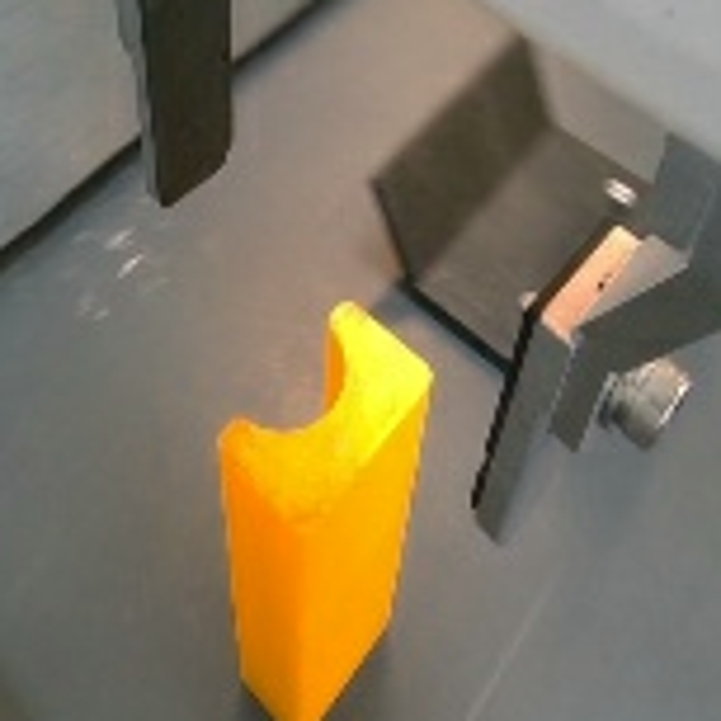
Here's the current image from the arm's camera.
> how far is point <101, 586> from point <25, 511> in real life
About 41 mm apart.
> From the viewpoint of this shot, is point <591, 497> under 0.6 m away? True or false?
True
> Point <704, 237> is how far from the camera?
94 mm.
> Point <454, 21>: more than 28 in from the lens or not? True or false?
False
